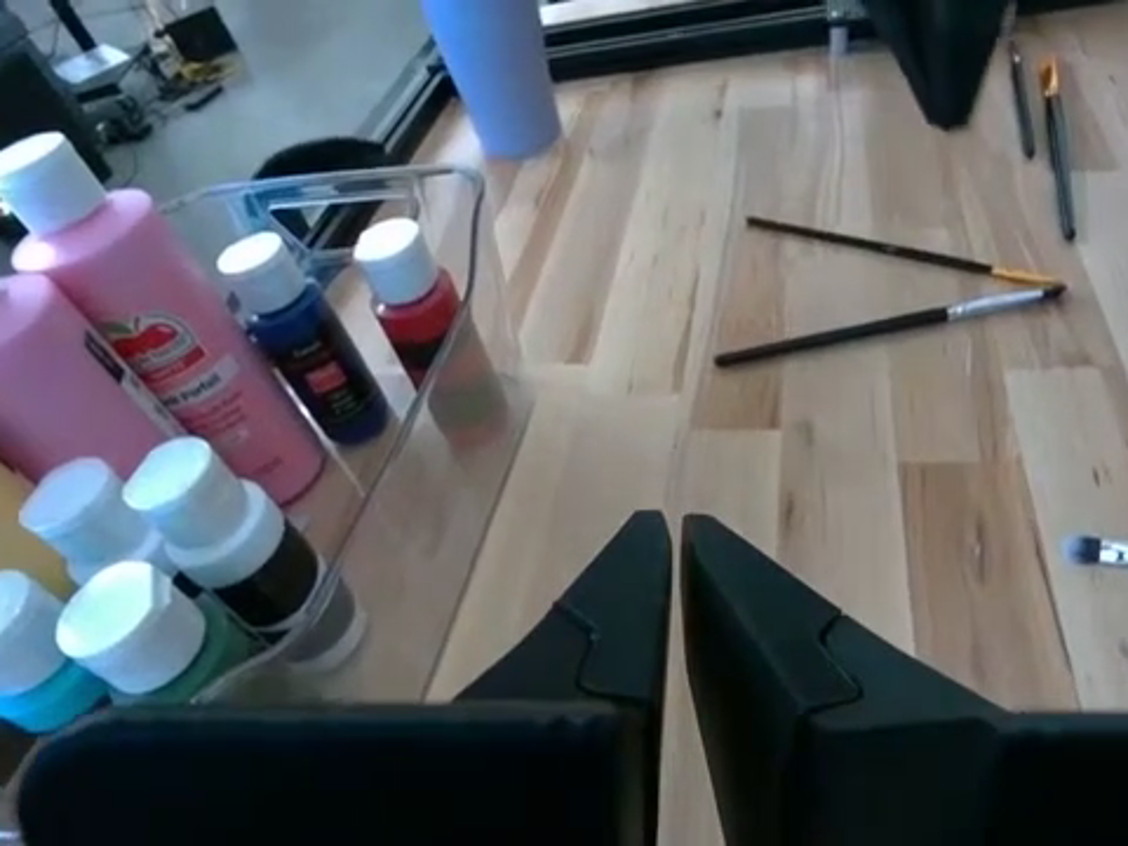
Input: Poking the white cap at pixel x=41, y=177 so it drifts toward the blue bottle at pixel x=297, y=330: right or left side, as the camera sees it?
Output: left
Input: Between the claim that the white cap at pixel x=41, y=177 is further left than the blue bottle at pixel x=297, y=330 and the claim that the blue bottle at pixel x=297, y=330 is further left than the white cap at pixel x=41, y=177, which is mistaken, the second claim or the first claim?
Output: the second claim
